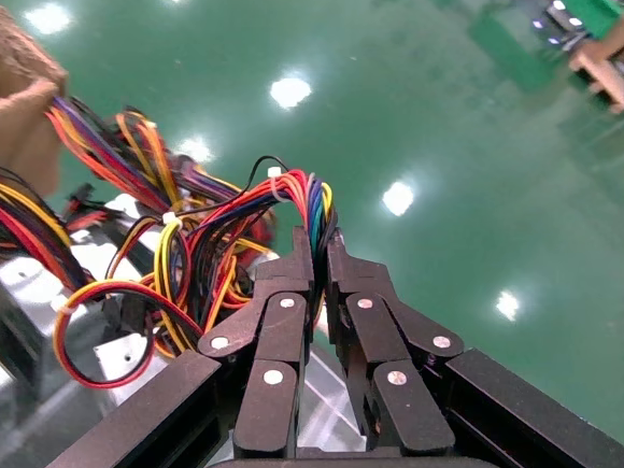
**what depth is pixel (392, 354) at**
Somewhere near 9.5 cm.

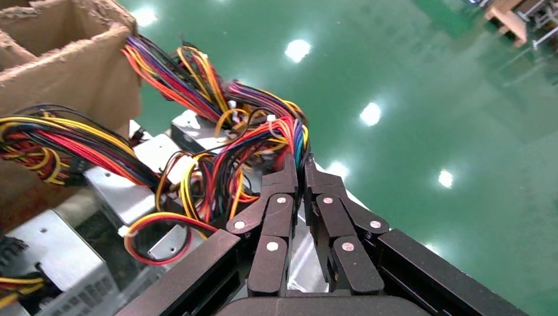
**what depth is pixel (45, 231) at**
Somewhere near 21.7 cm.

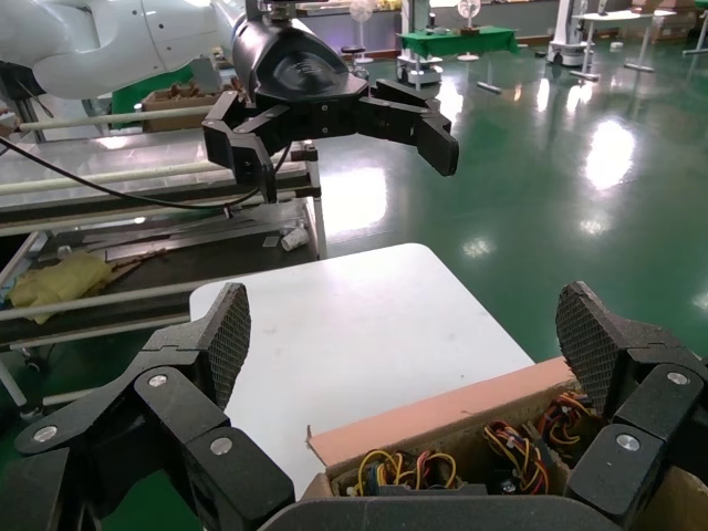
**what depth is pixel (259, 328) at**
Somewhere near 96.6 cm.

